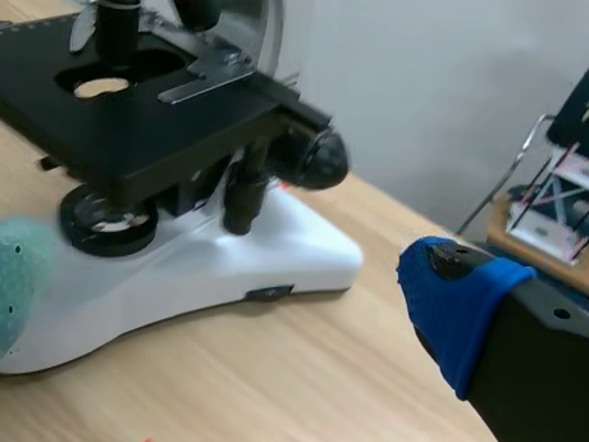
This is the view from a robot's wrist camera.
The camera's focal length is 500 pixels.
A straight line from the microscope at (232,260) to pixel (502,423) would be 11 in long.
A straight line from pixel (177,195) to pixel (128,177) would be 5 in long.
A straight line from pixel (587,292) to pixel (214,165) would be 40 in long.
A straight line from pixel (90,59) to pixel (74,259) would be 5 in long.
Checking the microscope at (232,260) against pixel (74,259), the farther from the camera turns out to be the microscope at (232,260).
Of pixel (128,177) and pixel (502,423), the one sitting further away is pixel (128,177).
In camera coordinates, pixel (177,195) has a depth of 13 in.
